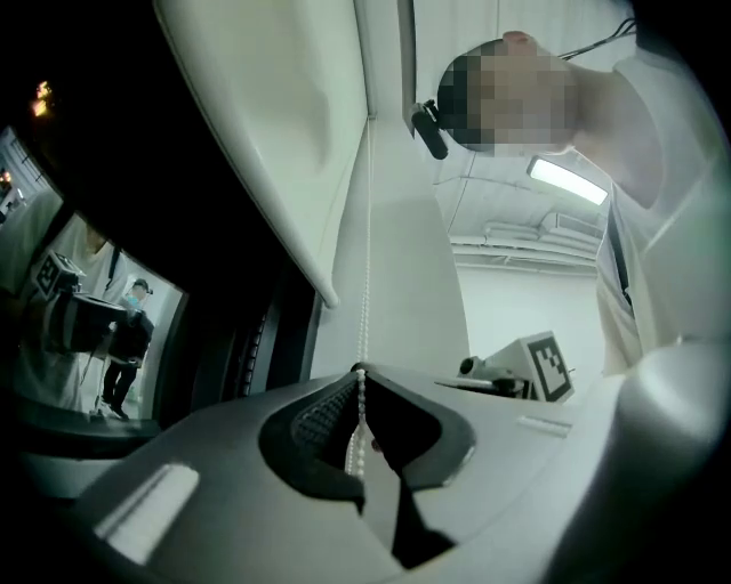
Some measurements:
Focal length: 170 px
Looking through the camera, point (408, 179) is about forty-one centimetres away.
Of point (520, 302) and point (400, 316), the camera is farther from point (520, 302).
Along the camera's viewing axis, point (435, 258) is twenty-nine centimetres out.
